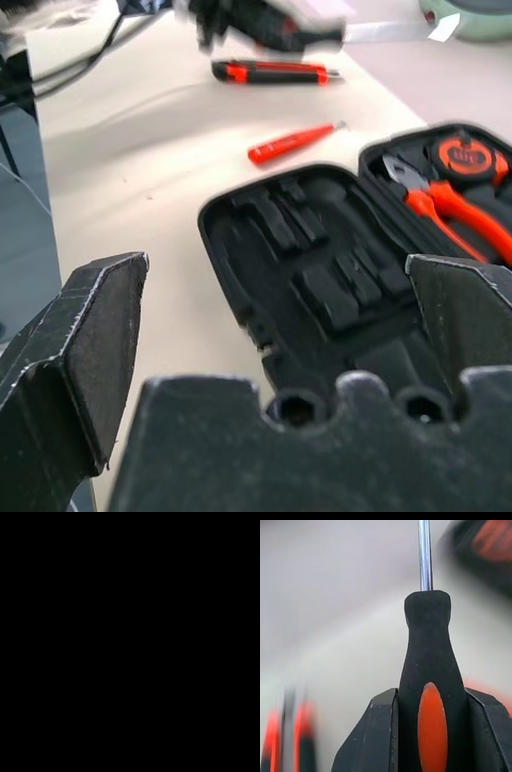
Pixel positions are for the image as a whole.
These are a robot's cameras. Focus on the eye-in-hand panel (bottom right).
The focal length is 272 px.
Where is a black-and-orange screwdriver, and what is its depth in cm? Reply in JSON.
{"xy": [425, 725], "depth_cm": 7.6}
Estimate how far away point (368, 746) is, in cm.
6.3
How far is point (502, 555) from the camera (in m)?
0.208
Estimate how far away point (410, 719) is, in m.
0.078
